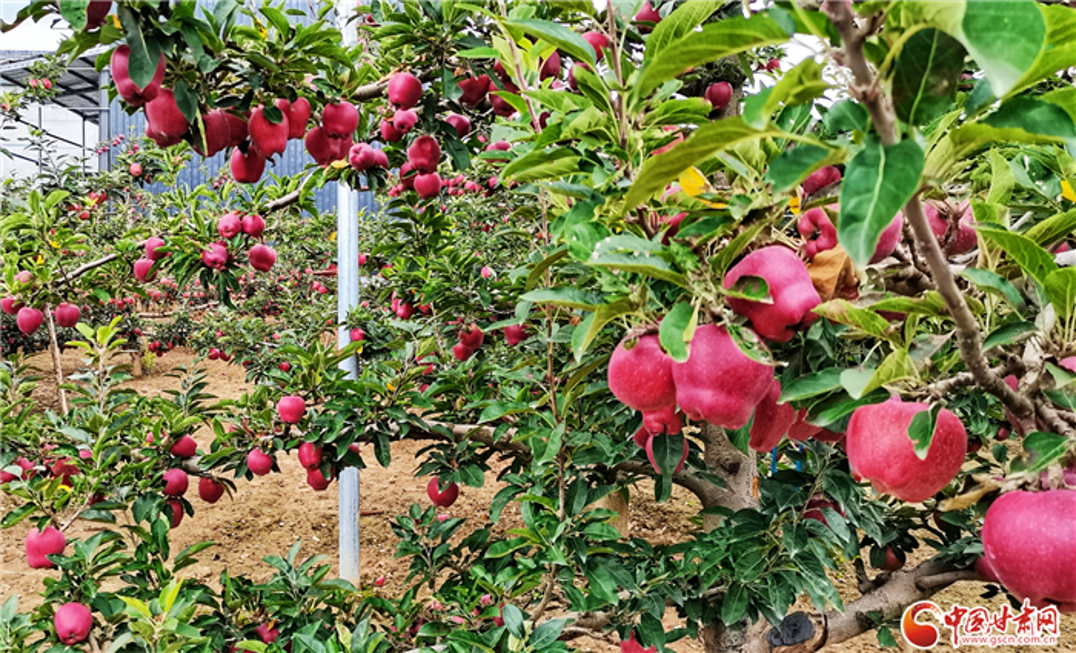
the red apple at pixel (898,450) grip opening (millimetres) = 84
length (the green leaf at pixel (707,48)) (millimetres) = 86
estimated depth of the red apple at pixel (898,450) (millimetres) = 564
